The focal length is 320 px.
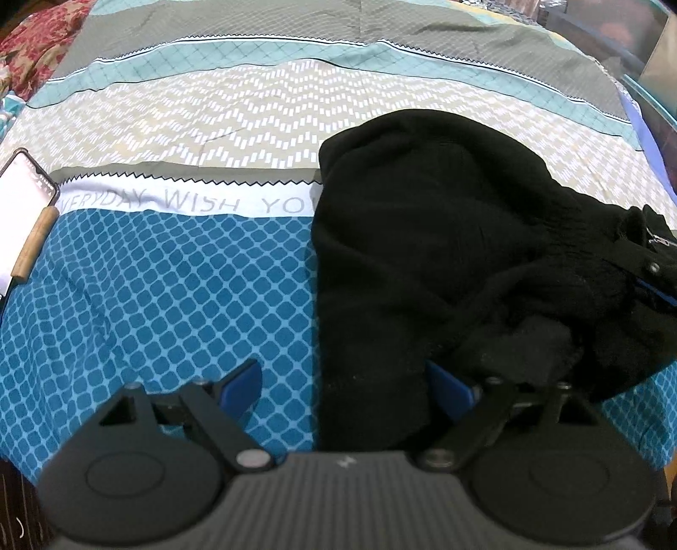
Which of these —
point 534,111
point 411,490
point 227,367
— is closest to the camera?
point 411,490

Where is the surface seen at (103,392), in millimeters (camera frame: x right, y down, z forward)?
(-138, 59, 131)

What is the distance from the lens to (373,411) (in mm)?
125

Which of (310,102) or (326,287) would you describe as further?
(310,102)

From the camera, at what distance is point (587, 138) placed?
39.3 centimetres

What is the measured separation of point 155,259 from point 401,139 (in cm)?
17.9

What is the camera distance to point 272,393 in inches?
6.07

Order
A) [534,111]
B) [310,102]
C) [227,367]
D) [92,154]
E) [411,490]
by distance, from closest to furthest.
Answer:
[411,490] < [227,367] < [92,154] < [310,102] < [534,111]

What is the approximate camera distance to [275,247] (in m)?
0.204

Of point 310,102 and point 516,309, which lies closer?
point 516,309

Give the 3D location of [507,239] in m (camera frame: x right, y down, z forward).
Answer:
(0.085, -0.026, 0.150)

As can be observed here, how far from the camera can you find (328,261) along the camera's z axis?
0.163m

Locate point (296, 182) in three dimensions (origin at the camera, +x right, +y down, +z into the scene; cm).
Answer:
(-4.1, -8.6, 24.2)

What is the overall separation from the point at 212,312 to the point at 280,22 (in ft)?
1.725

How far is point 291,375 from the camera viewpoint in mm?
160

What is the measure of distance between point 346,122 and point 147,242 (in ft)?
0.751

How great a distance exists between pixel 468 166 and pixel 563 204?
0.065 metres

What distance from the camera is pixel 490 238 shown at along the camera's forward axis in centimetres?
15.0

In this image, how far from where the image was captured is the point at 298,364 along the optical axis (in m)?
0.165

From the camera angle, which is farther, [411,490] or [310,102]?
[310,102]

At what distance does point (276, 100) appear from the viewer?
12.18 inches

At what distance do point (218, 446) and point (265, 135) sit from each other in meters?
0.283
